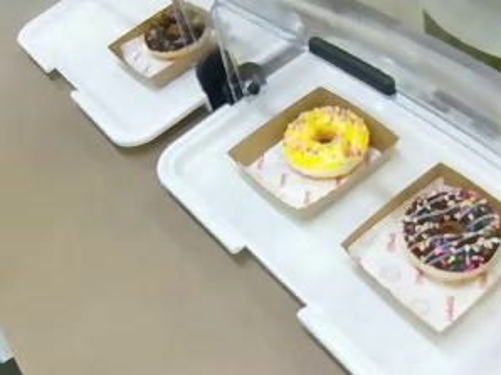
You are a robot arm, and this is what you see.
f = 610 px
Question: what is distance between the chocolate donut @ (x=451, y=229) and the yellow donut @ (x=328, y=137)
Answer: roughly 18.5 cm

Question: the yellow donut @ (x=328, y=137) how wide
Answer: roughly 9.1 cm

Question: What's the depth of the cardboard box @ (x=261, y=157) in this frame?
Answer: roughly 67.3 cm

